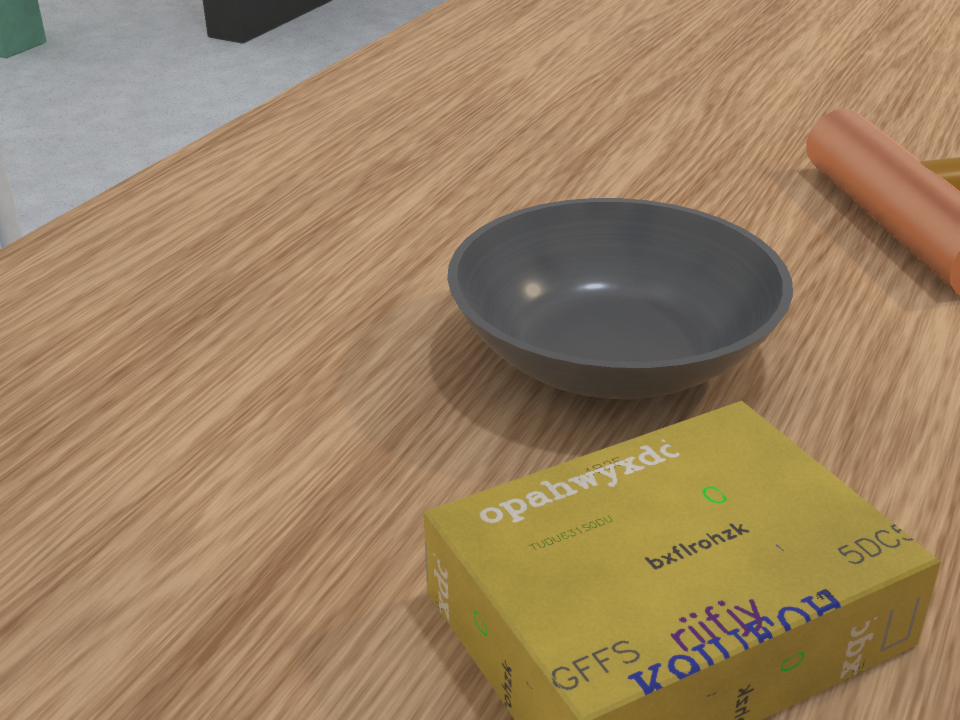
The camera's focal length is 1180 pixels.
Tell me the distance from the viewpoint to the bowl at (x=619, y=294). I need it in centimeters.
40.1 cm.
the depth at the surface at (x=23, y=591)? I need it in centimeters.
29.2 cm.
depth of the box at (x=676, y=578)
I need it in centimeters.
25.4 cm.
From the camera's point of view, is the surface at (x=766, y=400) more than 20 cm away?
Yes.
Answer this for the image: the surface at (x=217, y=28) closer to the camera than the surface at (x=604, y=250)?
No.
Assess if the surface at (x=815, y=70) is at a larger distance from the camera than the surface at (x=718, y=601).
Yes.
